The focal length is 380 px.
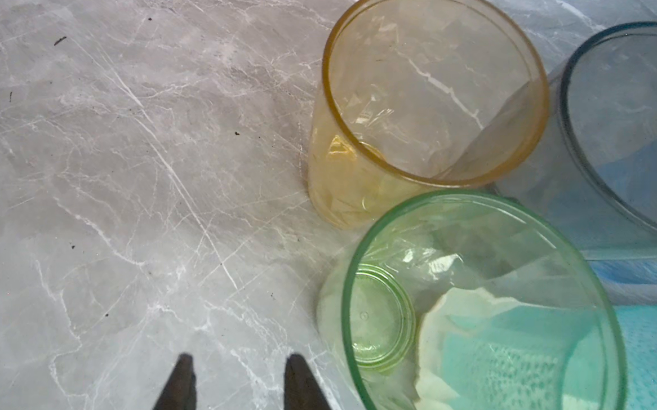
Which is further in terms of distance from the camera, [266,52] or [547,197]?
[266,52]

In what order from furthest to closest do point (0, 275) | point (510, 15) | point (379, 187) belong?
point (510, 15) → point (0, 275) → point (379, 187)

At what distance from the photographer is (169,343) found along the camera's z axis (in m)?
0.241

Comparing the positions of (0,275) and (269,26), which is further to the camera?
(269,26)

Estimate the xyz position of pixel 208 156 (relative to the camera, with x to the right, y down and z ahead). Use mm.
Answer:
(-90, -34, 272)

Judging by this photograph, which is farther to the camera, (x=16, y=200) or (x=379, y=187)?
(x=16, y=200)

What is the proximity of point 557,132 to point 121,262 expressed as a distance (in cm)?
24.8

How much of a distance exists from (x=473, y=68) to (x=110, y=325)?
0.252 meters

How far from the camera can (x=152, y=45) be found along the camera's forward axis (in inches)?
11.13

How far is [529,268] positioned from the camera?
6.31 inches

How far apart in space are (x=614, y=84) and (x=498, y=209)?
0.304ft

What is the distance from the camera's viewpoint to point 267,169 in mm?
278

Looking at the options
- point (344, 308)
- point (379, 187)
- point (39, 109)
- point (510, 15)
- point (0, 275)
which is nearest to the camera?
point (344, 308)

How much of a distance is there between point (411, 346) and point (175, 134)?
21.1 centimetres

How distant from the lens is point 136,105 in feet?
0.884

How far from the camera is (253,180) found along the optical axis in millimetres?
274

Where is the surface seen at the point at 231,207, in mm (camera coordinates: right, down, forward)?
(-71, 2, 267)

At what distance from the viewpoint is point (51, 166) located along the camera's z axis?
247 millimetres

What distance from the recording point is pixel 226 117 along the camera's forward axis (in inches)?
11.06

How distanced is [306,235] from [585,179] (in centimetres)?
15.9

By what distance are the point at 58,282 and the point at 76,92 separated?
5.48 inches

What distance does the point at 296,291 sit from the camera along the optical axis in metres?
0.264

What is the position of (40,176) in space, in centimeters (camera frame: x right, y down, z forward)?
(-21.4, -1.8, 24.4)
